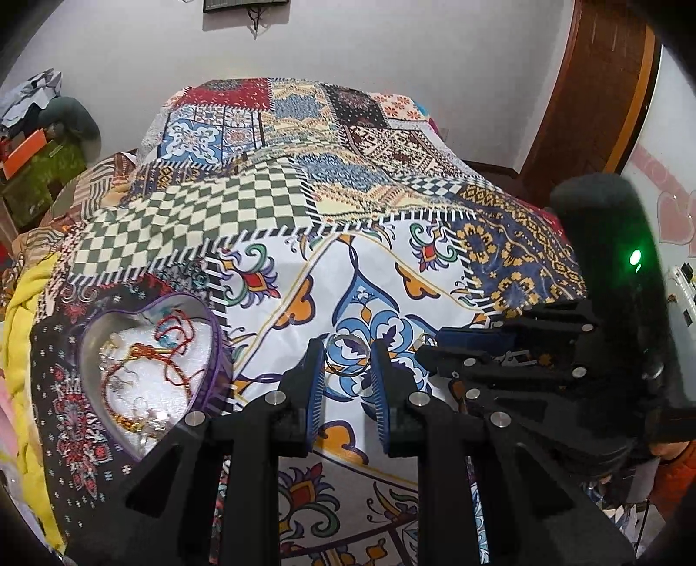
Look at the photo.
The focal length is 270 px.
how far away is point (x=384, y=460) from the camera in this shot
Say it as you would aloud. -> Twelve centimetres.
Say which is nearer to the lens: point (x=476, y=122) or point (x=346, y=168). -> Point (x=346, y=168).
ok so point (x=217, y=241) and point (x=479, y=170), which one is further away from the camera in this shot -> Point (x=479, y=170).
